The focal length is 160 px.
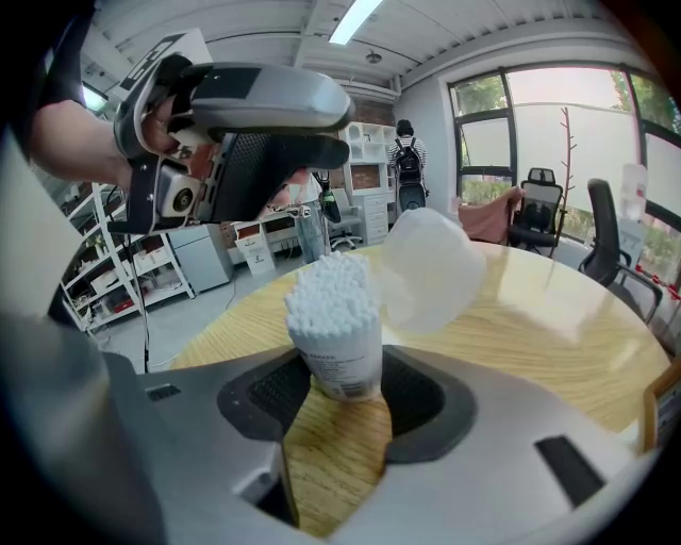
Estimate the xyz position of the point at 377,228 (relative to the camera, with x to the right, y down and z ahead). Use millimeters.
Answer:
(520, -634, 2490)

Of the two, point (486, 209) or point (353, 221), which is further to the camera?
point (353, 221)

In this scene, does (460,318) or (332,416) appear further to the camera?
(460,318)

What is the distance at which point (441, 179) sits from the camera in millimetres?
2260

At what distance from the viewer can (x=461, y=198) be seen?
2290mm

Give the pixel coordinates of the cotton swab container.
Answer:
[338, 345]

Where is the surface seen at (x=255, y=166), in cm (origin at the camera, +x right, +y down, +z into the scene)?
(-6.4, -7.4, 9.6)

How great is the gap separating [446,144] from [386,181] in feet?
3.970

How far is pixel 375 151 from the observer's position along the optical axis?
2436mm

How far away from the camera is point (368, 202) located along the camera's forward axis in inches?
88.89

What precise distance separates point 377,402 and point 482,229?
2.029 m

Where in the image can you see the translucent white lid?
(434,265)

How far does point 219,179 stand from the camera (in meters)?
0.092

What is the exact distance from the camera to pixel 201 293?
180.0cm

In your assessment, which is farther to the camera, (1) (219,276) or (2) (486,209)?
(1) (219,276)

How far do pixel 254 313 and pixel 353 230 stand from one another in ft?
8.865

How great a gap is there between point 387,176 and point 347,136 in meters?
1.020

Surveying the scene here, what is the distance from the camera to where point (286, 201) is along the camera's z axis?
0.127 meters

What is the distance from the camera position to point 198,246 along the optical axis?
1584mm
